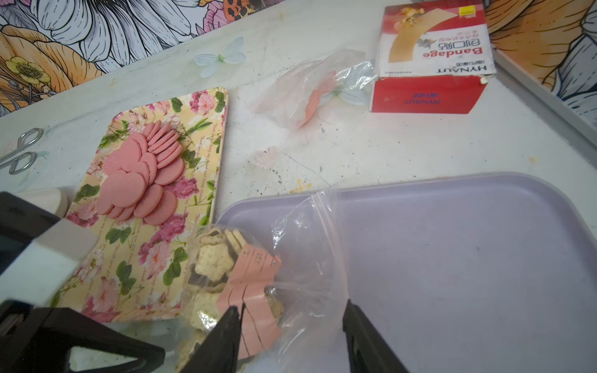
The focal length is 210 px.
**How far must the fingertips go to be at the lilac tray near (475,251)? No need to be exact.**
The lilac tray near (475,251) is 7 in away.

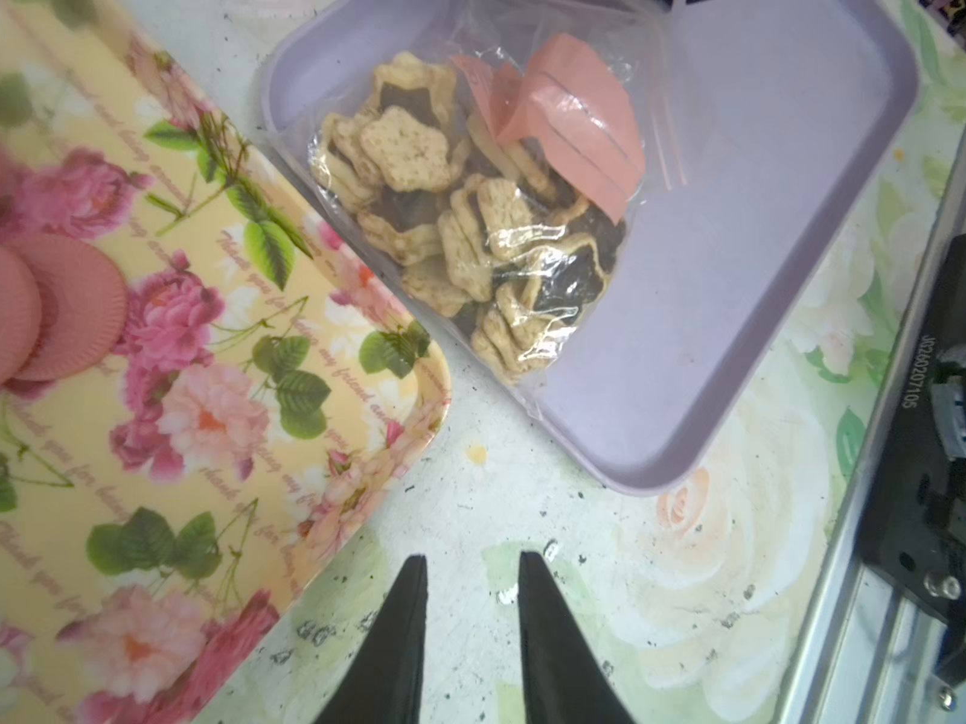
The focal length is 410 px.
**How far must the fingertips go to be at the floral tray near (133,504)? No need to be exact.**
The floral tray near (133,504) is 5 in away.

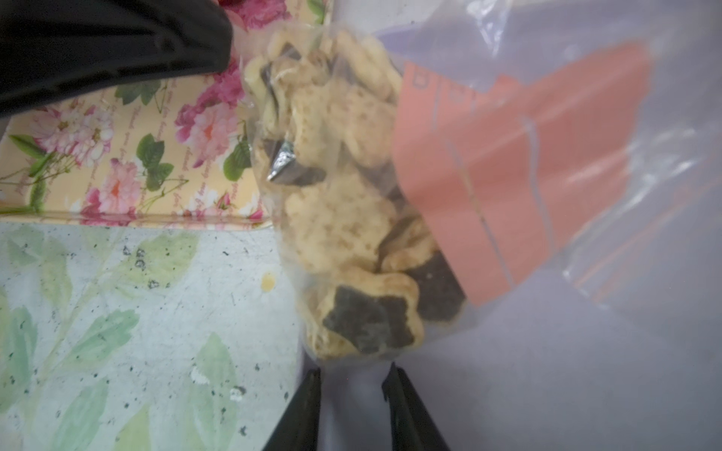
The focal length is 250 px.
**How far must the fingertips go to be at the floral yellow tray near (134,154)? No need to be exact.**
The floral yellow tray near (134,154) is 7 in away.

